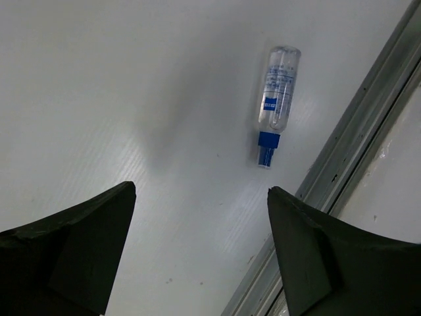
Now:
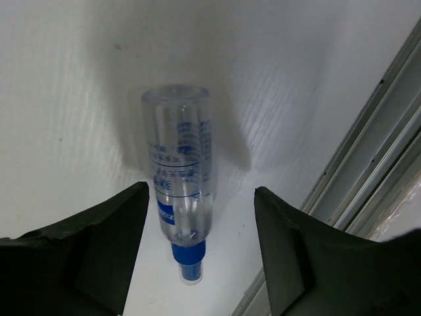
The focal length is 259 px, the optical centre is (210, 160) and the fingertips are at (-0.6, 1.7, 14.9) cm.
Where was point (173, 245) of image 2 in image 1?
[261, 133]
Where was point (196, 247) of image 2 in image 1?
[276, 135]
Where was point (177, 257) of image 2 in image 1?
[264, 141]
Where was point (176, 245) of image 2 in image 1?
[265, 132]
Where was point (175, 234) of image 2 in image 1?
[271, 119]
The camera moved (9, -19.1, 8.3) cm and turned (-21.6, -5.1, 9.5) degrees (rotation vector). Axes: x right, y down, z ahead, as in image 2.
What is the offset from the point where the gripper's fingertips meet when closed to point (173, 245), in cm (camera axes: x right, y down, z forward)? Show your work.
Match in image 1: (261, 133)
Lens distortion: small
With the camera's turn undone = (261, 133) rotated by (21.6, 5.1, -9.5) degrees = (279, 11)
Shift in y = 11 - 245 = -234 px
Pixels from centre = 11 - 160 = -149 px
Depth = (focal length · move down - pixels from centre · move ahead) / shift = (259 · (-19.1) - (-149) · 8.3) / (-234) = (-4946.9 - (-1236.7)) / (-234) = -3710.2 / (-234) = 15.9 cm
Right of the camera = (x - centre x) · depth / focal length = (173 - 210) · 15.9 / 259 = -2.3 cm
Down from the camera = (y - centre y) · depth / focal length = (245 - 160) · 15.9 / 259 = 5.2 cm
Offset = (right, down, depth) - fingertips = (-2.3, 5.2, 15.9) - (-0.6, 1.7, 14.9) = (-1.7, 3.5, 1.0) cm
If I closed now, would that point be between the fingertips? no
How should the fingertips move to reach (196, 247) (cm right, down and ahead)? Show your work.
Match in image 1: (276, 135)
Lens distortion: small
With the camera's turn undone = (276, 135) rotated by (21.6, 5.1, -9.5) degrees = (297, 10)
Shift in y = 10 - 247 = -237 px
Pixels from centre = 10 - 160 = -150 px
Depth = (focal length · move down - pixels from centre · move ahead) / shift = (259 · (-19.1) - (-150) · 8.3) / (-237) = (-4946.9 - (-1245)) / (-237) = -3701.9 / (-237) = 15.6 cm
Right of the camera = (x - centre x) · depth / focal length = (196 - 210) · 15.6 / 259 = -0.8 cm
Down from the camera = (y - centre y) · depth / focal length = (247 - 160) · 15.6 / 259 = 5.2 cm
Offset = (right, down, depth) - fingertips = (-0.8, 5.2, 15.6) - (-0.6, 1.7, 14.9) = (-0.2, 3.5, 0.7) cm
If I closed now, would that point be between the fingertips? no
